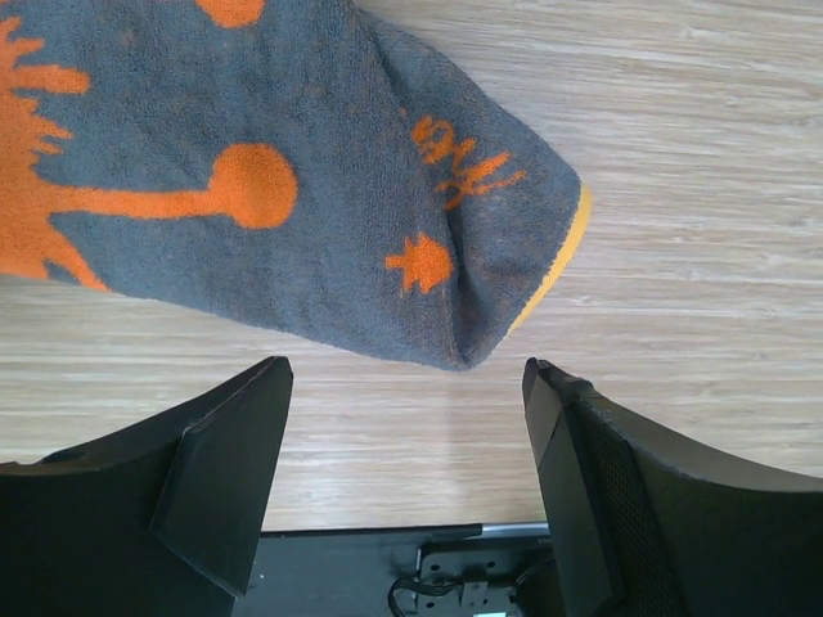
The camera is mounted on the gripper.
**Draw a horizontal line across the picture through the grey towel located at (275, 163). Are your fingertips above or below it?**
below

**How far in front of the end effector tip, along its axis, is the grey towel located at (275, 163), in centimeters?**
10

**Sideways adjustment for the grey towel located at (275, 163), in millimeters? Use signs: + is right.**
-56

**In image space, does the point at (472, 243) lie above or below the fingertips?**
above

